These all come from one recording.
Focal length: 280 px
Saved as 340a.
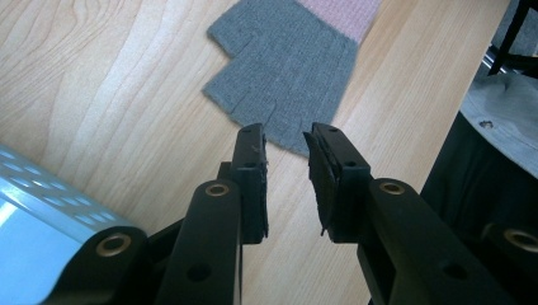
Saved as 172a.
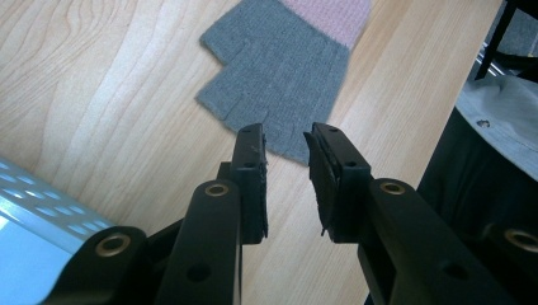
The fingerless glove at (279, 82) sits 20.4 cm from the camera.
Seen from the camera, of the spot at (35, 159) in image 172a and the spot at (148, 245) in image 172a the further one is the spot at (35, 159) in image 172a.
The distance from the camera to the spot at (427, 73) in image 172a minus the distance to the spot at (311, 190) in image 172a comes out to 3.9 cm.
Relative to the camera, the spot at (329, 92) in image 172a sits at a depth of 21.3 cm.
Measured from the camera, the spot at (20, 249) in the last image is 15.8 cm away.
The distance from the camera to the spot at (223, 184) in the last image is 8.0 cm.
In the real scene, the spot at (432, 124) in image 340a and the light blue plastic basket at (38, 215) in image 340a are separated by 26.1 cm, point to point.
